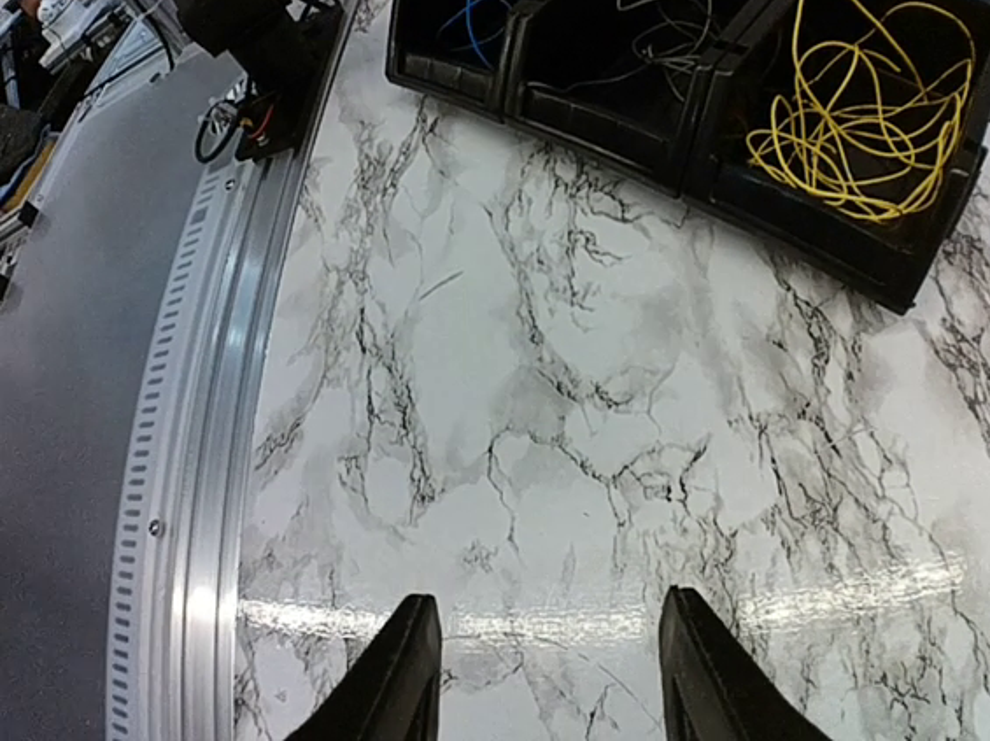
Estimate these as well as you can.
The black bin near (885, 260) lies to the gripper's right.
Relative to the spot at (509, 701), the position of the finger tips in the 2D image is higher.
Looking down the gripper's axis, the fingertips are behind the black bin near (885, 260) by 15.0 cm.
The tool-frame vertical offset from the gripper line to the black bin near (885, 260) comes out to 1.0 cm up.
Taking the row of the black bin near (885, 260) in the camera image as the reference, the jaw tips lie below it.
